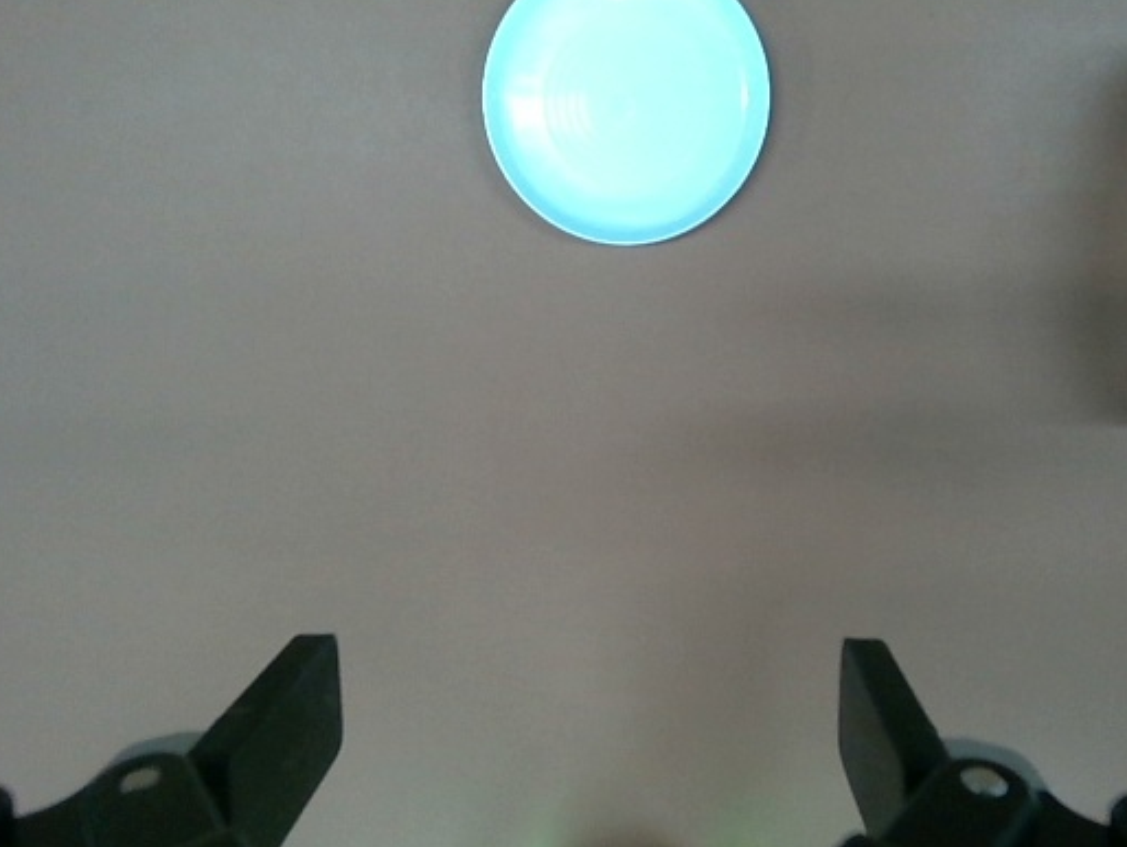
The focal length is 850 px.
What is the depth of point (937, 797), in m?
0.105
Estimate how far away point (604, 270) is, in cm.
58.7
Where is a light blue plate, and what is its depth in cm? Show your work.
Position in the image: (628, 86)
Edges: (483, 95), (768, 95)
Apparent size = 768 - 483 = 285 px
Physical size ≈ 18.4 cm
Depth = focal length * physical size / apparent size = 850 * 18.4 / 285 = 54.9 cm
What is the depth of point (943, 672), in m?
0.645
